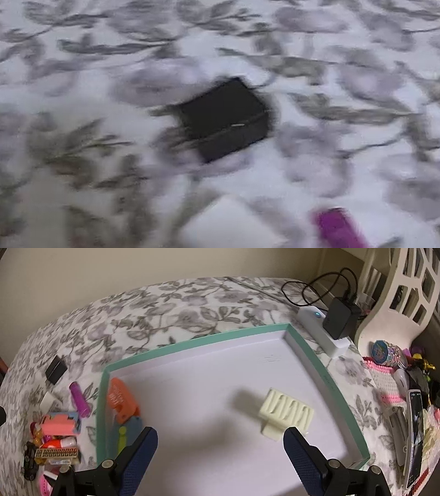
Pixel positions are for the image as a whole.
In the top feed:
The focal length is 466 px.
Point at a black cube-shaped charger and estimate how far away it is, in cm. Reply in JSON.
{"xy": [225, 121], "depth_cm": 29.0}
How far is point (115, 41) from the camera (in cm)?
37.7
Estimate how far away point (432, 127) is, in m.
0.33
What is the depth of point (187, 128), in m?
0.30
